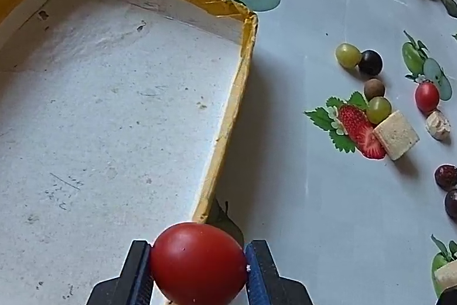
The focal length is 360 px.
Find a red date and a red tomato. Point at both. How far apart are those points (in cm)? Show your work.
Red date: pixel (447, 177), depth ≈ 28.4 cm
Red tomato: pixel (198, 267), depth ≈ 10.6 cm
Gap across the image ≈ 23.7 cm
Depth gap = 28.4 - 10.6 = 17.8 cm
Distance = sqrt(gap across the image^2 + depth gap^2) = sqrt(23.7^2 + 17.8^2) = 29.6 cm
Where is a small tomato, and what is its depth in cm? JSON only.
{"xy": [426, 97], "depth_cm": 33.0}
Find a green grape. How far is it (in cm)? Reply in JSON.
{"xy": [347, 54], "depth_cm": 32.6}
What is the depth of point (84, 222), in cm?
20.3
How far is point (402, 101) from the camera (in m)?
0.342
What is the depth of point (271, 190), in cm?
24.7
